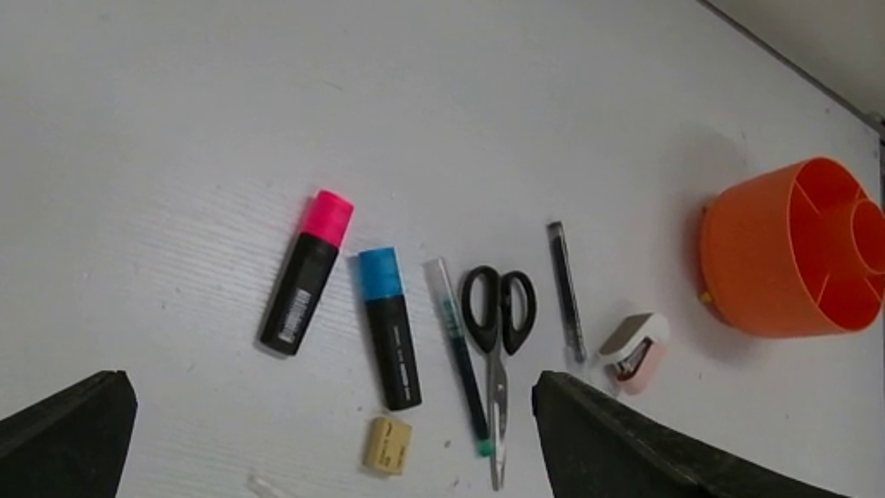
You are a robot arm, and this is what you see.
If the gripper closed right now aiming at the black-handled scissors, on which side of the gripper, from the camera's view, would the black-handled scissors be left behind, right or left?
right
If the wrist camera were remounted upside down, on which side of the black-handled scissors would the gripper show up in its photos, right or left?
right
